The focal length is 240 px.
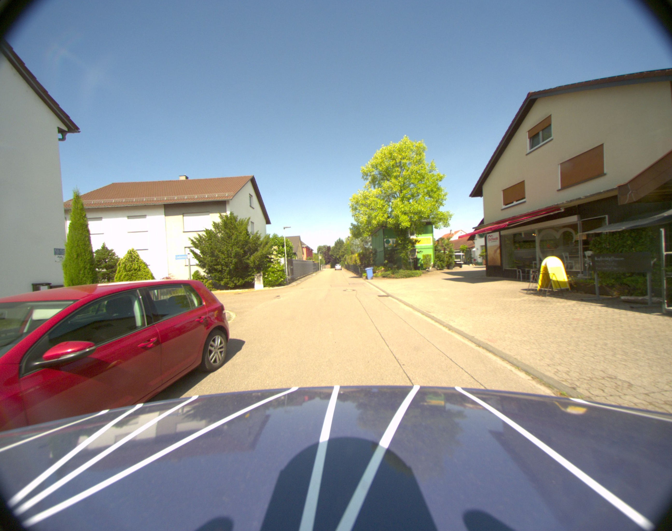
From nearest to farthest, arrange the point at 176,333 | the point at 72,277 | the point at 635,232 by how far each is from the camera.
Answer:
the point at 176,333 < the point at 72,277 < the point at 635,232

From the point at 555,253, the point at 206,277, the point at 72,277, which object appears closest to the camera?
the point at 72,277

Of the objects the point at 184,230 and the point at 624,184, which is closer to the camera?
the point at 624,184

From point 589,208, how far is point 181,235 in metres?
25.0

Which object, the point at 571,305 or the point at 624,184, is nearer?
the point at 571,305

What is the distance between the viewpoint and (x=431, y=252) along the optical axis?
28.1m

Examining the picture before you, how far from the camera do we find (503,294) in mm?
10670

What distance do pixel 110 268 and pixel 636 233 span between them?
91.9 ft

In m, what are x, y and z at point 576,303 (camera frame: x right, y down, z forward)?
(8.18, 1.20, 8.07)

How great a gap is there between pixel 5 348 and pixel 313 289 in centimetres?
1408

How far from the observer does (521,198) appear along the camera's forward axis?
1383 centimetres

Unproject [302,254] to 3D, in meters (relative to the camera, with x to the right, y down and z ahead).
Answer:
(-7.42, -2.94, 50.81)

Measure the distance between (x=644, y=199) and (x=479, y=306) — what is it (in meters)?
4.75

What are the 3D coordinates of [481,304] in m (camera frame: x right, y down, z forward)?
(5.39, 1.36, 8.82)

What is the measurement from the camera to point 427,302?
981 cm

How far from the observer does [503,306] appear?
8226 millimetres

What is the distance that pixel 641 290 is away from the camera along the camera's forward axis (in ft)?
22.5

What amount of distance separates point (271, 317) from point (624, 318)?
972cm

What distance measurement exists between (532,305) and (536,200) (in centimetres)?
769

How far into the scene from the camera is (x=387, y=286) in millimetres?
16701

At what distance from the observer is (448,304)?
9346 mm

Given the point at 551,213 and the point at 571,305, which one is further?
the point at 551,213

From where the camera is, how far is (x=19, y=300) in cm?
631
